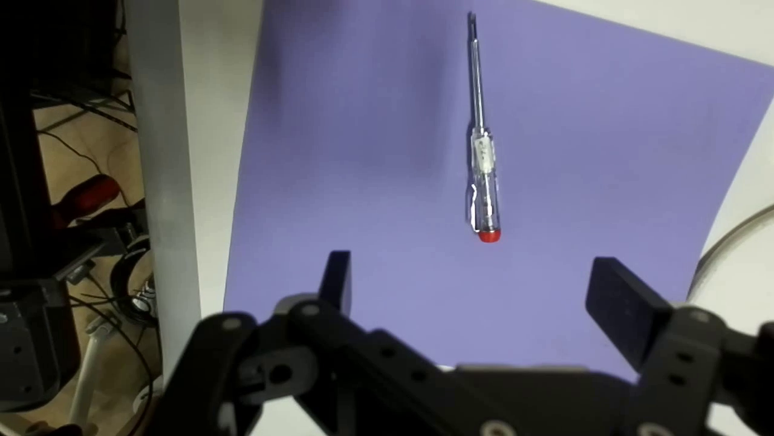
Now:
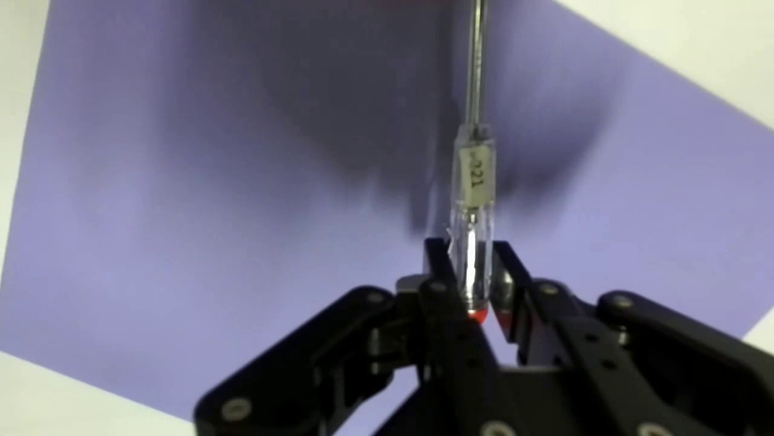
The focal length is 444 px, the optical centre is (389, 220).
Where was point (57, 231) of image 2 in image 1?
[262, 229]
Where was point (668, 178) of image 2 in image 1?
[649, 91]
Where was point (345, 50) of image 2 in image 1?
[432, 63]
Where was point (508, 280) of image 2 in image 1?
on the gripper
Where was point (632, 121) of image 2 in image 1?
[617, 61]
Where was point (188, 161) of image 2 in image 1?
[344, 159]
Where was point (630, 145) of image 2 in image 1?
[620, 77]
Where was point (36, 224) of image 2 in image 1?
[248, 229]
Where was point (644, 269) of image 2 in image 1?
[651, 156]
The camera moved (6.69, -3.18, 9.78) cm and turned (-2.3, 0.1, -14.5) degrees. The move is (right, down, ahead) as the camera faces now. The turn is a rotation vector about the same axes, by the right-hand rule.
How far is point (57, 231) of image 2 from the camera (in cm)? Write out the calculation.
Match in image 1: (262, 229)
Lens distortion: small
Without the rotation = (262, 229) rotated by (2.3, -0.1, 14.5) degrees = (265, 179)
Shift in x = 265 − 57 = 208 px
Pixels from centre = 265 − 389 = -124 px
Depth = (focal length × move right − pixels from centre × move ahead) / shift = (444 × 6.69 − (-124) × 9.78) / 208 = (2970.36 − (-1212.72)) / 208 = 4183.08 / 208 = 20.1 cm
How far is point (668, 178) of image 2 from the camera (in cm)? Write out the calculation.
Match in image 1: (649, 91)
Lens distortion: small
Without the rotation = (649, 91) rotated by (2.3, -0.1, 14.5) degrees = (677, 142)
Shift in y = 142 − 178 = -36 px
Pixels from centre = 142 − 220 = -78 px
Depth = (focal length × move down − pixels from centre × move ahead) / shift = (444 × (-3.18) − (-78) × 9.78) / (-36) = (-1411.92 − (-762.84)) / (-36) = -649.08 / (-36) = 18.0 cm
